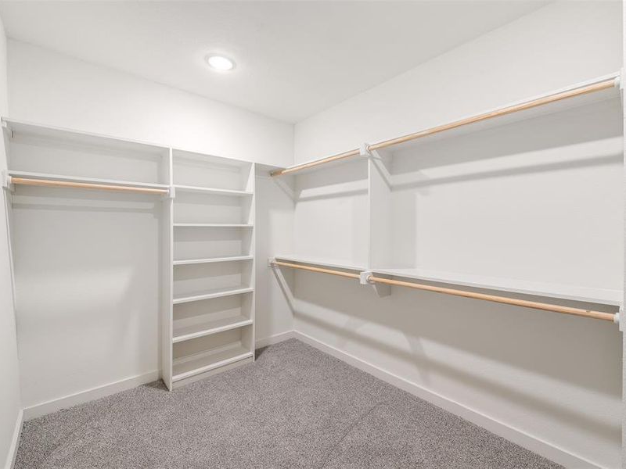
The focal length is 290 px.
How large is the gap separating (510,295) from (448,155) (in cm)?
96

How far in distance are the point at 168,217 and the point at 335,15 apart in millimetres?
1790

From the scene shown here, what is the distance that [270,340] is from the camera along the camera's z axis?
10.1 ft

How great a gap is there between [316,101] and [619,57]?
2043mm

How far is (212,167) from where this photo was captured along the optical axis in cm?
271

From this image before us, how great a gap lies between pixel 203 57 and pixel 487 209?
2.17 metres

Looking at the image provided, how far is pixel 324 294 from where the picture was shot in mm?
2918

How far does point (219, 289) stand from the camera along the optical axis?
105 inches

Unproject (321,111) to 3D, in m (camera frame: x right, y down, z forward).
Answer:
(0.10, -1.26, 2.94)

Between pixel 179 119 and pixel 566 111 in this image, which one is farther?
pixel 179 119

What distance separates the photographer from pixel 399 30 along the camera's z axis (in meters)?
1.72

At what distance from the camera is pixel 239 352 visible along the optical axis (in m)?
2.73

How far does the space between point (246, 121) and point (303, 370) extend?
7.97 ft

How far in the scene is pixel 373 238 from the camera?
2083 millimetres

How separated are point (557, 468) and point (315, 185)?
2.62 meters

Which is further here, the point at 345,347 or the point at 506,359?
the point at 345,347

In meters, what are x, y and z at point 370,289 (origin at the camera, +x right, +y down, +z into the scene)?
(0.50, 0.47, 2.45)

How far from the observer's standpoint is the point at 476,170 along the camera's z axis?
5.82ft

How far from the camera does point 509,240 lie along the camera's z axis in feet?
5.36

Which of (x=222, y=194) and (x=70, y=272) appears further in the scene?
(x=222, y=194)

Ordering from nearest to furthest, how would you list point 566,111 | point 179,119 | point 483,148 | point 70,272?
point 566,111 < point 483,148 < point 70,272 < point 179,119

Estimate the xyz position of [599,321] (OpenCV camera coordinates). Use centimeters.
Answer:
(140, 42, 134)

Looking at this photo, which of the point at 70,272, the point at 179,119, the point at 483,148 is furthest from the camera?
the point at 179,119
